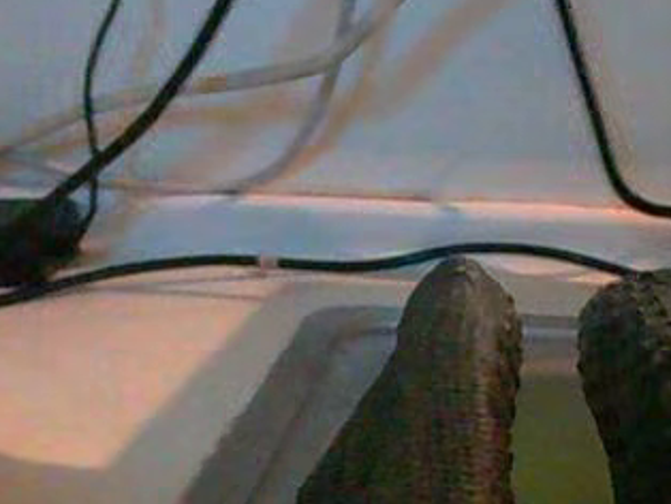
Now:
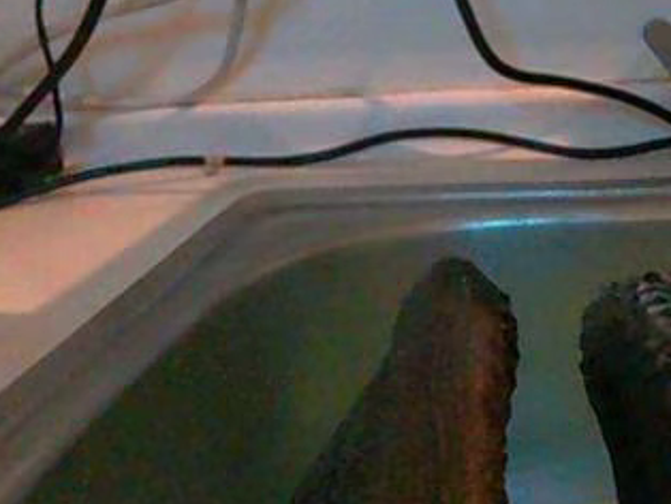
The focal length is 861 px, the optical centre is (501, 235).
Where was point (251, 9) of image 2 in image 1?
[336, 99]
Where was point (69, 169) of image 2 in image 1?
[90, 256]
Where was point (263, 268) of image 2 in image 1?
hidden
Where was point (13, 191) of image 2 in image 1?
[28, 281]
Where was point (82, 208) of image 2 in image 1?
[121, 310]
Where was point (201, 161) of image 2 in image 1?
[253, 261]
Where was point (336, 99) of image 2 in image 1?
[411, 202]
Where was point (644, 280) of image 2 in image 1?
on the gripper
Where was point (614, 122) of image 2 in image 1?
out of view
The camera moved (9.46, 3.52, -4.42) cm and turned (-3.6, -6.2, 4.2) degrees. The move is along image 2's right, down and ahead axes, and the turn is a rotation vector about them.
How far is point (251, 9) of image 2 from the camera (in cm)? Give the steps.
Match in image 1: (336, 99)
Lens distortion: small
Corrected for the turn = (336, 99) rotated by (3.6, 6.2, -4.2) degrees = (418, 55)
Disparity in x = 418 − 251 = 167 px
Pixels from centre = 418 − 501 = -83 px
Depth = (focal length × move right − pixels from centre × move ahead) / disparity = (861 × 9.46 − (-83) × (-4.42)) / 167 = (8145.06 − 366.86) / 167 = 7778.2 / 167 = 46.6 cm
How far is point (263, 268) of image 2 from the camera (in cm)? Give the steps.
Match in image 1: hidden, so can't triangulate
Depth ≈ 37.7 cm
